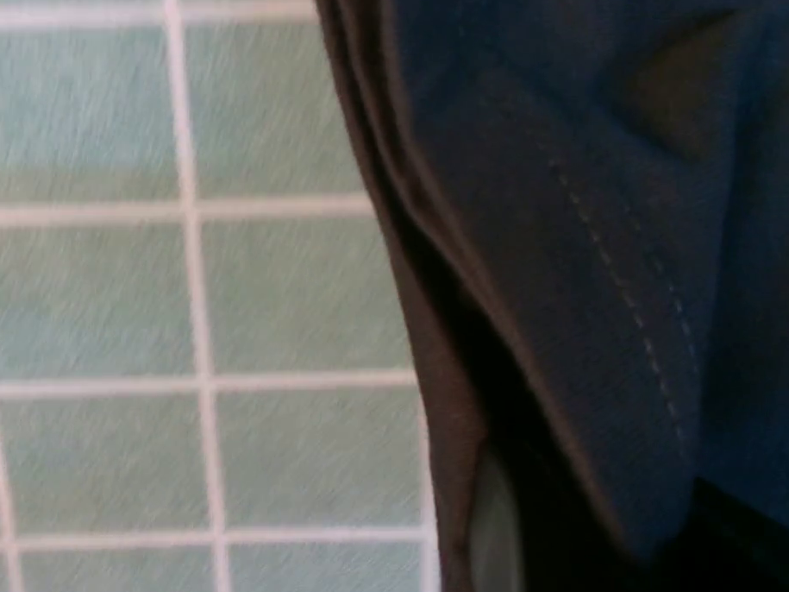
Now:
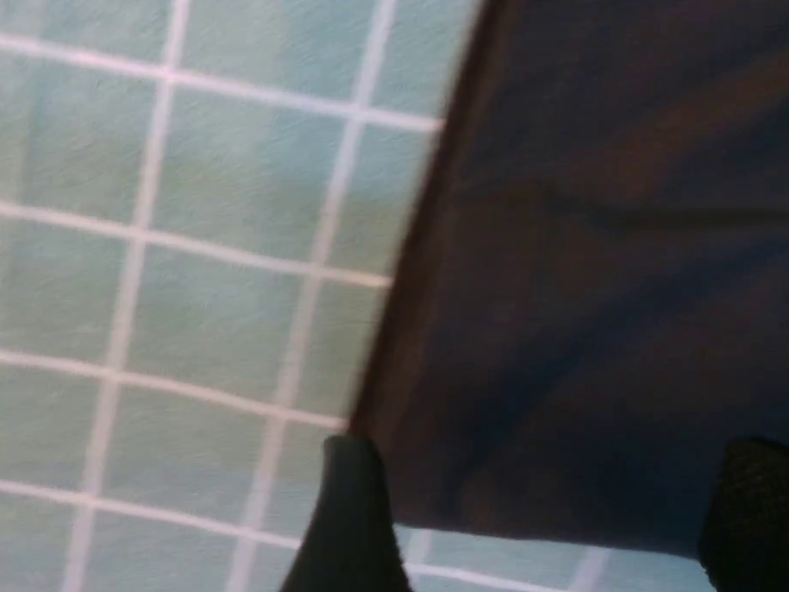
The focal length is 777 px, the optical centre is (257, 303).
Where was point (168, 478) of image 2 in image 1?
out of view
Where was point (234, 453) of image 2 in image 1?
out of view
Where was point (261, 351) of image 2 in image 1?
out of view
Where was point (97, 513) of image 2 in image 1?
out of view
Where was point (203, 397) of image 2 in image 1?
out of view
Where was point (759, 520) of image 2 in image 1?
on the gripper
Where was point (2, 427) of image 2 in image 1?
out of view
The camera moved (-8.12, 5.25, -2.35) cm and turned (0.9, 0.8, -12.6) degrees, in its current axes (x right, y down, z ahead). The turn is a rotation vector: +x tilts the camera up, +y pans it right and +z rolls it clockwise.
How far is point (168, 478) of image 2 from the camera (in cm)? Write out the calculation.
Same point in image 1: out of view, so can't triangulate
Depth by eye ≈ 22.0 cm
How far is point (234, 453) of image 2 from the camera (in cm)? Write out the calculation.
Same point in image 1: out of view, so can't triangulate
Depth by eye ≈ 21.6 cm
